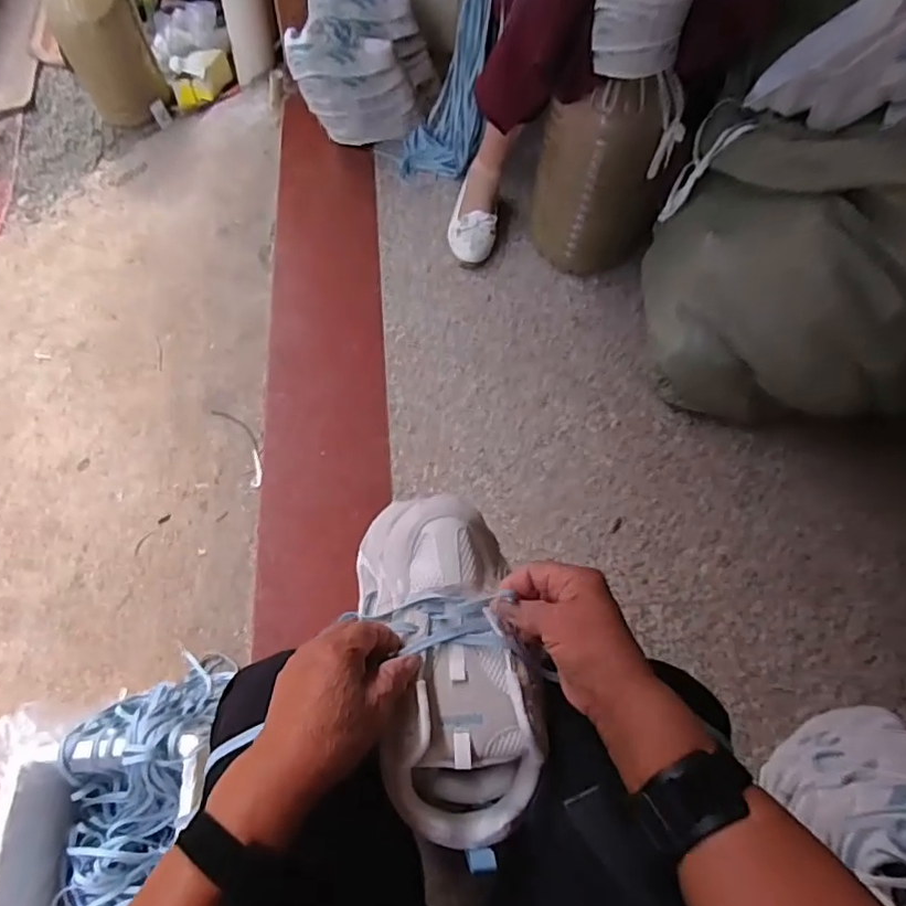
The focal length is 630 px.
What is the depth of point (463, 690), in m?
0.422
